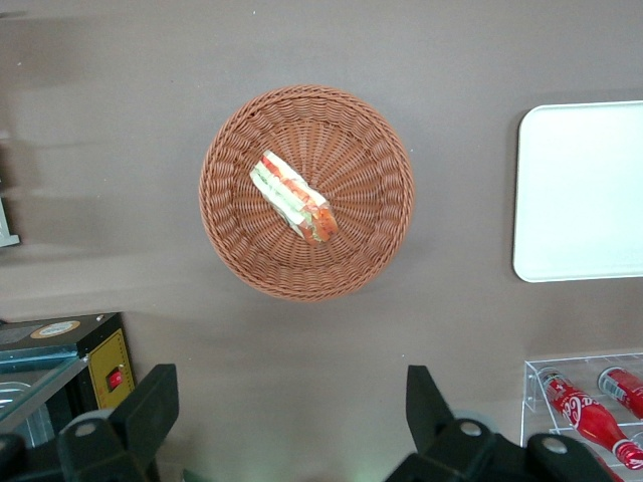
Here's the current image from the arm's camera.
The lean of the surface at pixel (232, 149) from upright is 28 degrees.
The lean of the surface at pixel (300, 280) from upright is 37 degrees.
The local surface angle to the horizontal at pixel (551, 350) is 0 degrees.
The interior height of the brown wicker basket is 4.7 centimeters.
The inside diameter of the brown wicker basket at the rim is 27.7 centimeters.
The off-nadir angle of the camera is 10 degrees.
